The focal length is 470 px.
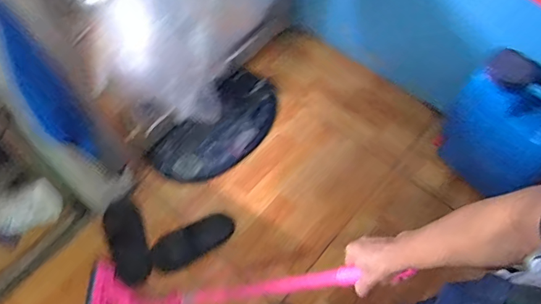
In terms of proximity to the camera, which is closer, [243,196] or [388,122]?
[243,196]

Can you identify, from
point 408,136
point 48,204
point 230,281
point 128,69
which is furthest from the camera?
point 408,136

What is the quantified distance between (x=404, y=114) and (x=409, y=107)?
0.098 ft

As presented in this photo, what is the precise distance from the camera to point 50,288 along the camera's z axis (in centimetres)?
142.9

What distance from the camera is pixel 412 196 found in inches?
62.23

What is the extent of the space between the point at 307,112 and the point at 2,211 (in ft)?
3.607

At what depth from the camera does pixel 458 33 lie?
1.441 m

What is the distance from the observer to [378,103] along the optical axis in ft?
5.847

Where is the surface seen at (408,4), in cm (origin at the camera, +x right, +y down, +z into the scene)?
(43.3, -46.2, 146.4)

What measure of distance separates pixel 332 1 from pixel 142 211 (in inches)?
37.80

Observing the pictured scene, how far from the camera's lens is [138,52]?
1.152 m

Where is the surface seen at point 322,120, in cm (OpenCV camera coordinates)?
(19.8, -12.0, 179.4)

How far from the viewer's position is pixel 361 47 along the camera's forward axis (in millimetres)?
1720

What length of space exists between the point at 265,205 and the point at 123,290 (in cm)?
52.4

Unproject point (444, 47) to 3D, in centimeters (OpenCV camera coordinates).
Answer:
(56.7, -33.8, 151.8)

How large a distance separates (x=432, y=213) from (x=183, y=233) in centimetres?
83.6

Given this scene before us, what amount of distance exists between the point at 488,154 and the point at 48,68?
1267 millimetres

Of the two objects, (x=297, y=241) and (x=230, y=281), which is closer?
(x=230, y=281)

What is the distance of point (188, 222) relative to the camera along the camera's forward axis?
152.0 centimetres

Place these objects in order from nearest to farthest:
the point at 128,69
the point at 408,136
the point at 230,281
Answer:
the point at 128,69, the point at 230,281, the point at 408,136

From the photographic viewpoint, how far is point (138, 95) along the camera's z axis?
123.4cm

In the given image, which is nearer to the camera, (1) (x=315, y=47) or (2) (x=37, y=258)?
(2) (x=37, y=258)

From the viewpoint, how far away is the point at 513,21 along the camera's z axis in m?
1.299
